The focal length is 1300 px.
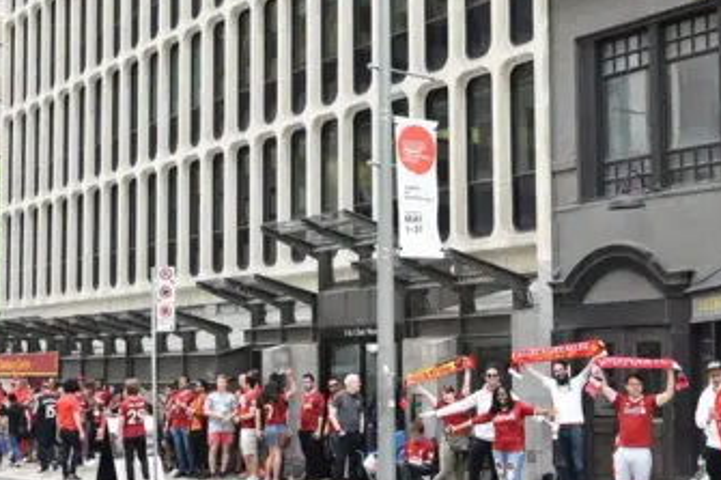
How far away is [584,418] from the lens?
17.6m

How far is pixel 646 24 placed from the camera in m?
17.6

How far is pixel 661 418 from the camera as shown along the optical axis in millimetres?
16772

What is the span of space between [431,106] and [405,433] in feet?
23.3

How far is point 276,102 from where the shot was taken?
96.2ft

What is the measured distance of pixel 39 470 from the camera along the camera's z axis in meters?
27.5

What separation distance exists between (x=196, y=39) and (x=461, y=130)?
12.5m

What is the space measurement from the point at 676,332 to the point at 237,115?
16330mm

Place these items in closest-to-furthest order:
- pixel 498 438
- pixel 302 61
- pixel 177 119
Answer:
pixel 498 438 → pixel 302 61 → pixel 177 119

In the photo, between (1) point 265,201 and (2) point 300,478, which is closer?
(2) point 300,478

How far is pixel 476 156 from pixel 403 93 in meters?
2.24

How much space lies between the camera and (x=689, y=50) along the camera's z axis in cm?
1719

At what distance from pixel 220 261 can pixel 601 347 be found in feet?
53.4

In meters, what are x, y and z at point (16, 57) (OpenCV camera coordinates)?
(-11.78, -6.26, 45.39)

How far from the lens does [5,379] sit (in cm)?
4037

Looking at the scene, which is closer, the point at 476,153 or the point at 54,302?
the point at 476,153

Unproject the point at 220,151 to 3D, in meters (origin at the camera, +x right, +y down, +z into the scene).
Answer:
(-3.35, -2.11, 31.51)

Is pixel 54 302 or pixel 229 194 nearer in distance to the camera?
pixel 229 194

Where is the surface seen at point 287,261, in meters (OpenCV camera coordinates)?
(-1.58, 0.47, 28.41)

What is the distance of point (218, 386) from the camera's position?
23.3 m

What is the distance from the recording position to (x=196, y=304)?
31.3 meters

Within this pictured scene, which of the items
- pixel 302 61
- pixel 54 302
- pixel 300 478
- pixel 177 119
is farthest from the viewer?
pixel 54 302

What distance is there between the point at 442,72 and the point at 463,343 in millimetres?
5210
